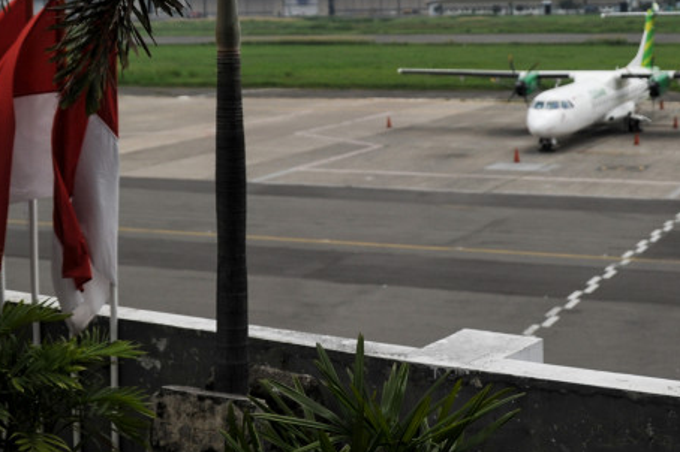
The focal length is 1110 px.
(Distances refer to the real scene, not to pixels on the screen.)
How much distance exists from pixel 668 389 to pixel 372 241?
15376 millimetres

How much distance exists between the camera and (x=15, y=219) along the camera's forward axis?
2625cm

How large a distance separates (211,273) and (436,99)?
33892mm

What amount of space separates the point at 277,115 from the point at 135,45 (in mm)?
39666

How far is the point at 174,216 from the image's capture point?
24779mm

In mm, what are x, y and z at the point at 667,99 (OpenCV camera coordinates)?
(14757, -5691, 49057)

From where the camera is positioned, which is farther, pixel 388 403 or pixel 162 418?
pixel 162 418

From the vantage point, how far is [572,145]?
3463 cm

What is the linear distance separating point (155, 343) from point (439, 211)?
16473mm

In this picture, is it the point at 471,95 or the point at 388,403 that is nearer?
the point at 388,403

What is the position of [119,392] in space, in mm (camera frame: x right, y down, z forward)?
(-1067, 803, 5490)

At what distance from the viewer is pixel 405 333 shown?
14.9 m

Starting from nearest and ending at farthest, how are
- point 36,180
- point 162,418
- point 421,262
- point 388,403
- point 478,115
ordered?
1. point 388,403
2. point 162,418
3. point 36,180
4. point 421,262
5. point 478,115

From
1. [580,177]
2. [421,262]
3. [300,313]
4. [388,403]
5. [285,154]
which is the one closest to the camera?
[388,403]

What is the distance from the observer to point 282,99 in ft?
175

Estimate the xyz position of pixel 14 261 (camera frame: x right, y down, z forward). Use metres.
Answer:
(-6.00, 0.63, 20.78)

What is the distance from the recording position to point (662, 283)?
1739 centimetres

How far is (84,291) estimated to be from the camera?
763 centimetres

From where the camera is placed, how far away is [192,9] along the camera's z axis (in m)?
6.53

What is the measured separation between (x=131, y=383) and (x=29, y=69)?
2400 mm

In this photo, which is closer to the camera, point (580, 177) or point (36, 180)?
point (36, 180)

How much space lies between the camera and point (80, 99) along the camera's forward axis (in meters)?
6.62

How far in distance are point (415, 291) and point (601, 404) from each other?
1127 cm
